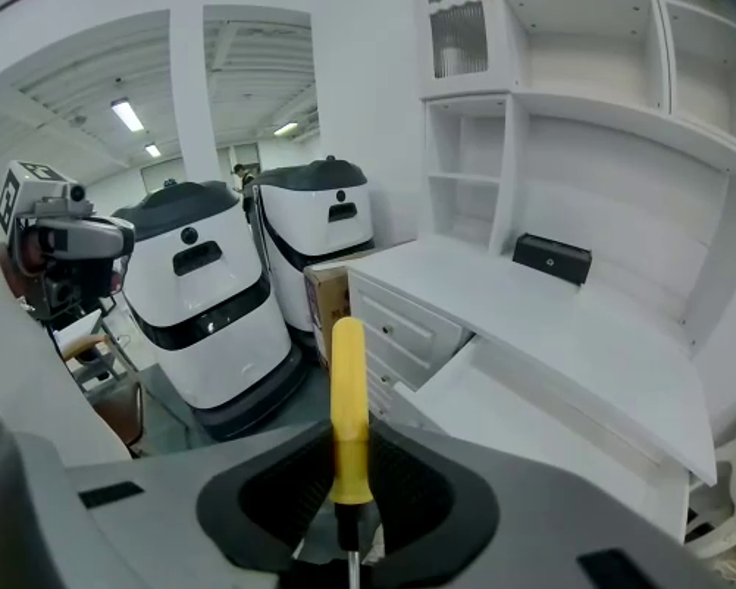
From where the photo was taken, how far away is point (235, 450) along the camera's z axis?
6.3cm

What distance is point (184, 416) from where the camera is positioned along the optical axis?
0.931 meters

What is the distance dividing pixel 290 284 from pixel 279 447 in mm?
1084

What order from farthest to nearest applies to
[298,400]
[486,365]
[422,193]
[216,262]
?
[298,400] → [422,193] → [216,262] → [486,365]

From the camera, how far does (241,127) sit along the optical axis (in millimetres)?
3570

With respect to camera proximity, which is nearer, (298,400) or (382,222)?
(298,400)

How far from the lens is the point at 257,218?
1061 millimetres

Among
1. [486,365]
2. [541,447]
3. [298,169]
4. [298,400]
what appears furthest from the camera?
[298,400]

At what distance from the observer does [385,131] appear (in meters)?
1.096

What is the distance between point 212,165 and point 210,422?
147.6 centimetres

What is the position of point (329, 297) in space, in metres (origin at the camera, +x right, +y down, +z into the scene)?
(-0.142, 0.010, 0.821)

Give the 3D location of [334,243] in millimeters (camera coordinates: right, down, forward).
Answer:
(-160, -248, 1051)

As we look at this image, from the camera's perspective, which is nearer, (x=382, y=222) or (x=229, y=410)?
(x=229, y=410)

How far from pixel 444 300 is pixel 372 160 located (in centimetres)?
112.0

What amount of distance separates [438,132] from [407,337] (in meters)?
0.712

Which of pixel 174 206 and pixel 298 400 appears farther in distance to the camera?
pixel 298 400

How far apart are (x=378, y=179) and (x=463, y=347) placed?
3.810ft

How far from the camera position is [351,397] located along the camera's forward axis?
107 millimetres

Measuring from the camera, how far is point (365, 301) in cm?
66.5

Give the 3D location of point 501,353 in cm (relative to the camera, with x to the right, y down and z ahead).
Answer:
(29.1, 12.2, 43.3)

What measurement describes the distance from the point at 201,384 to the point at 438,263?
974 mm

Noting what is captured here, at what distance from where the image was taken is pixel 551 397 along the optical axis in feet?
1.234

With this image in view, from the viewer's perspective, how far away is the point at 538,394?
389 millimetres
